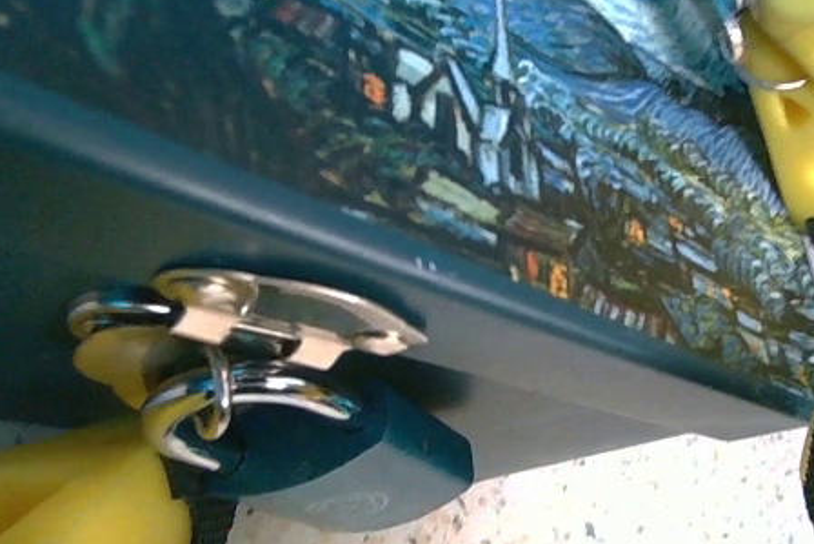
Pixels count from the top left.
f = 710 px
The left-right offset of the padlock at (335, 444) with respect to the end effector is 2.0 centimetres to the left.
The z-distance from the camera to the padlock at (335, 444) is 7.7 centimetres.
